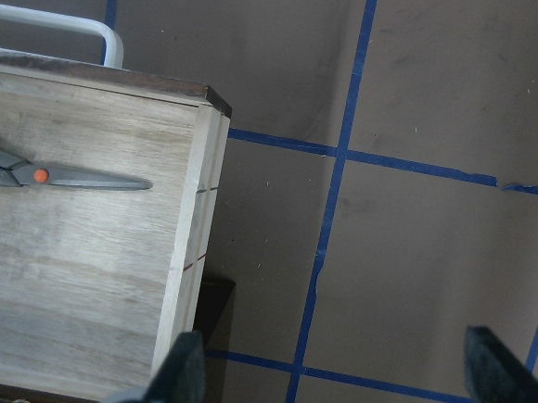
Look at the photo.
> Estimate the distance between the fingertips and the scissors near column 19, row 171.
Approx. 284mm.
